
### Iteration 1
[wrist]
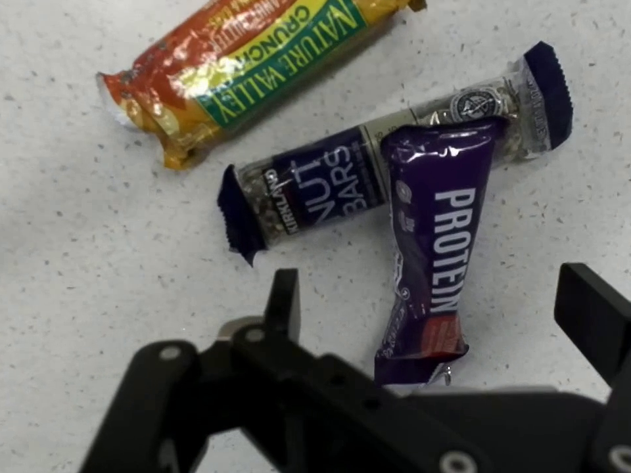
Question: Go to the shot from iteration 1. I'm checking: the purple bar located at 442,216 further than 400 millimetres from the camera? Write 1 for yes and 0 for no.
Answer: 0

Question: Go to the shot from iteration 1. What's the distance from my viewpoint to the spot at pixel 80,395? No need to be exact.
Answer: 264 millimetres


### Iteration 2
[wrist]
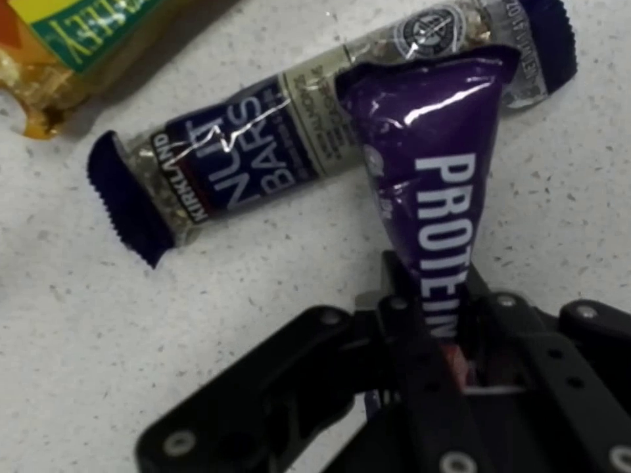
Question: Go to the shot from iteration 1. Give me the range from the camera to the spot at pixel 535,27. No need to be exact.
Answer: 194 millimetres


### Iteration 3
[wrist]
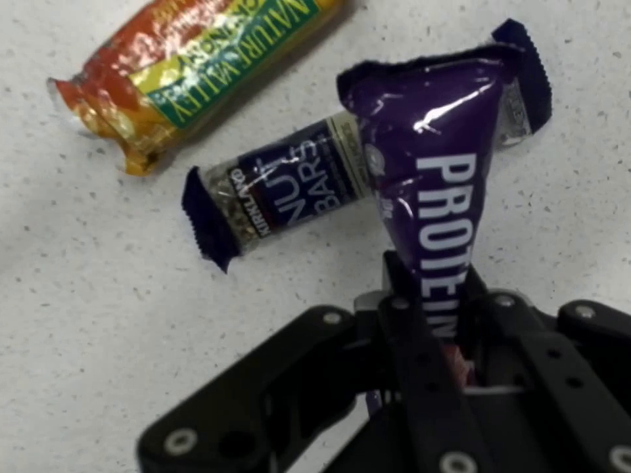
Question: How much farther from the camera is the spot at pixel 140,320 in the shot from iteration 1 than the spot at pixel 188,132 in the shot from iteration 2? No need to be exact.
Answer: 95 millimetres

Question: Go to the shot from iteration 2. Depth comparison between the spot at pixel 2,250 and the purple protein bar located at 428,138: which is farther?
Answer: The spot at pixel 2,250

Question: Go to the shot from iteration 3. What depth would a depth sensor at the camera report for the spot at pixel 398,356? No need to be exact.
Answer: 98 millimetres

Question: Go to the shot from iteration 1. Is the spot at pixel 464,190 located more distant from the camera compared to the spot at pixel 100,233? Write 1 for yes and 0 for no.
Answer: 0

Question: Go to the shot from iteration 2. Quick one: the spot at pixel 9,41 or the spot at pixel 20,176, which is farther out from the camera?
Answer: The spot at pixel 20,176

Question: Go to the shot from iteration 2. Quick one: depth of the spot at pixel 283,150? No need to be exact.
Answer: 150 millimetres

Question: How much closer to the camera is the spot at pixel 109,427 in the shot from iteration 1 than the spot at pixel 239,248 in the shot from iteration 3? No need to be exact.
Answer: 128 millimetres

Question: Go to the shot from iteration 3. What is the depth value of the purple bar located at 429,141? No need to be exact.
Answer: 115 millimetres

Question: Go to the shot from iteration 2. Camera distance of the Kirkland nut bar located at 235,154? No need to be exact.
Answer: 150 millimetres

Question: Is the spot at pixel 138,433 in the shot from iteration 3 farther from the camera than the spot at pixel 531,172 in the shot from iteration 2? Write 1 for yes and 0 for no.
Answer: 1

